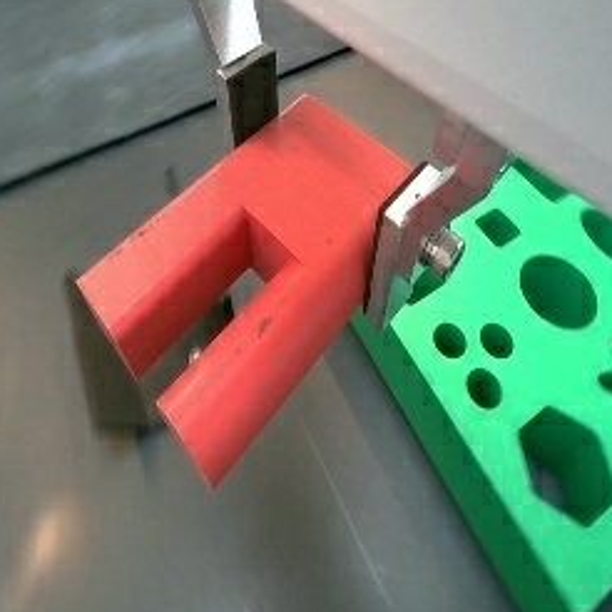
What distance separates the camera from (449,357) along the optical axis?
28.6cm

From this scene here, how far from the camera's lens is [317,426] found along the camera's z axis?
28.9cm

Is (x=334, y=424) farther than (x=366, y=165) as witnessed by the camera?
Yes

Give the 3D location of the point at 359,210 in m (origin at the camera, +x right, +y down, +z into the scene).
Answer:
(0.018, -0.024, 0.129)

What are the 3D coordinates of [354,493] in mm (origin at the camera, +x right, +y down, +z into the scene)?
(33, 97, 266)

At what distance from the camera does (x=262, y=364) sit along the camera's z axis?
0.355ft

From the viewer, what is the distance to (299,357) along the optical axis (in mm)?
119

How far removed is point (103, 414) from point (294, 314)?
7.99 inches

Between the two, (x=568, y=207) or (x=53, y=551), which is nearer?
(x=53, y=551)

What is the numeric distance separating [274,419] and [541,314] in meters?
0.232

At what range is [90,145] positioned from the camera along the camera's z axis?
1.429ft

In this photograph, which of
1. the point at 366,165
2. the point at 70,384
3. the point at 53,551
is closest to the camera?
the point at 366,165

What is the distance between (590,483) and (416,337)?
121 mm

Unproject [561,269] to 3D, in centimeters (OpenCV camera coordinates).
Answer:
(19.7, -2.1, 30.2)

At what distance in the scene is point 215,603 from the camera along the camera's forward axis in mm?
235

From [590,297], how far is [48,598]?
1.305ft

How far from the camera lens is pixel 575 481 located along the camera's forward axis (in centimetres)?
25.0

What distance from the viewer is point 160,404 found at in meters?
0.100

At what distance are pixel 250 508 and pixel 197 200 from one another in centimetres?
18.4

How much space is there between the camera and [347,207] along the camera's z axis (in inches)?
5.08

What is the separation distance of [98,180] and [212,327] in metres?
0.217

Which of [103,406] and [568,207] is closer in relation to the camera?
[103,406]

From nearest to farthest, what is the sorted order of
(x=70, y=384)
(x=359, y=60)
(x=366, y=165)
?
(x=366, y=165) < (x=70, y=384) < (x=359, y=60)
